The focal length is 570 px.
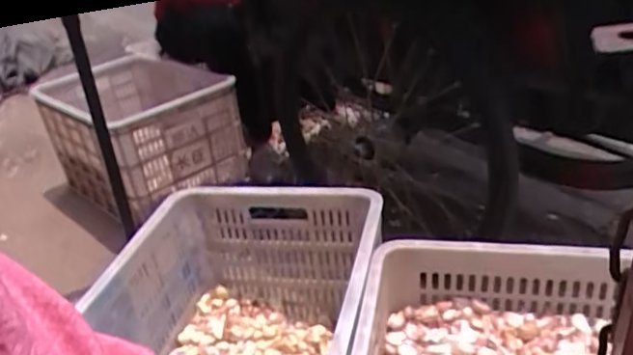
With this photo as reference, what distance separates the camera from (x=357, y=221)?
36.84 inches

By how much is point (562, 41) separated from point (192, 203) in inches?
25.43

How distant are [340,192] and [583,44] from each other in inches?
16.93

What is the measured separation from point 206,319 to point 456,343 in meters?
0.460

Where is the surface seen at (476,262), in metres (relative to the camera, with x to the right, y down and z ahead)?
(0.217, 0.116, 0.781)

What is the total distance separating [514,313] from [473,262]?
9.2 cm

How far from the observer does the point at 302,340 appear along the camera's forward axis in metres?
0.984

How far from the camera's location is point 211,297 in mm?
1054

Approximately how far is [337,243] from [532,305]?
0.340 metres

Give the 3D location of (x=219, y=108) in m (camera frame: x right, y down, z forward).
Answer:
(-0.253, -0.180, 1.496)

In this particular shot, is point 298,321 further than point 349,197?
Yes

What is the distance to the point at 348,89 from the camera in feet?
3.910

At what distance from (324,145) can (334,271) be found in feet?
2.409

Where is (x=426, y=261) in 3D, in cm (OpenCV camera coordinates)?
(15.5, 11.9, 80.5)

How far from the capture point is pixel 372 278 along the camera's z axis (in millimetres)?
741

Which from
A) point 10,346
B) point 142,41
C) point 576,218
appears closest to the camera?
point 10,346

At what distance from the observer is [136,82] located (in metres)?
1.885

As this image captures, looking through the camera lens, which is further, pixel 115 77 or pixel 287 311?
pixel 115 77

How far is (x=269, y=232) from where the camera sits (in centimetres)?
101.2

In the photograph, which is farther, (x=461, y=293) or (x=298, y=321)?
(x=298, y=321)

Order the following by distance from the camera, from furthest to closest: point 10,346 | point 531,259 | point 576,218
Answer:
point 576,218 > point 531,259 > point 10,346

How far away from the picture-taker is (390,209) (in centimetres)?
147.3

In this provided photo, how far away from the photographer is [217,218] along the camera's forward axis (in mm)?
1022
